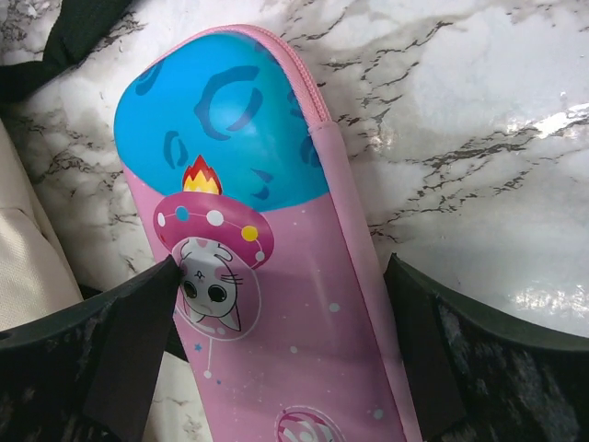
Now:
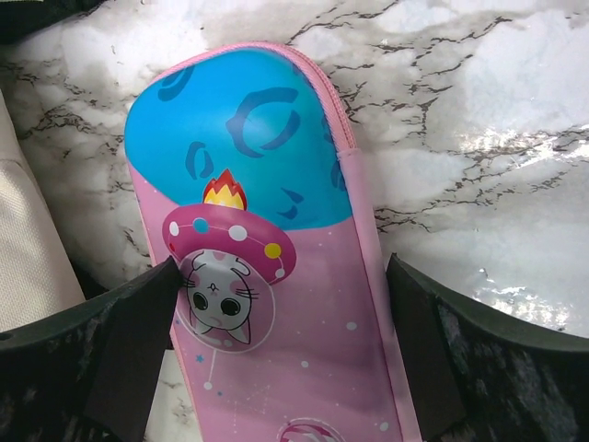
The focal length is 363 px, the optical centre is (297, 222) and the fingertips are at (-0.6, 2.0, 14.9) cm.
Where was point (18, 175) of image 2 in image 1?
[19, 220]
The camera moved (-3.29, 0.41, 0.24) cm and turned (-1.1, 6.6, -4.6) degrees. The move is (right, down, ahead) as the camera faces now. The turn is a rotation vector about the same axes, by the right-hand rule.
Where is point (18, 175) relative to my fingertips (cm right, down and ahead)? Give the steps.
Same point in image 1: (19, 220)
Lens distortion: small
With the camera's turn undone = (19, 220) rotated by (1.1, -6.6, 4.6) degrees = (-53, 186)
Shift in x = -53 - 18 = -71 px
Pixels from centre = -53 - 297 = -350 px
Depth = (focal length · move right - pixels from centre · move ahead) / shift = (363 · (-3.29) - (-350) · 0.24) / (-71) = (-1194.27 - (-84)) / (-71) = -1110.27 / (-71) = 15.6 cm
Right of the camera ≈ -12.2 cm
Down from the camera ≈ -2.1 cm
Offset = (right, down, depth) - fingertips = (-12.2, -2.1, 15.6) - (-0.6, 2.0, 14.9) = (-11.6, -4.1, 0.7) cm
Between the fingers? no
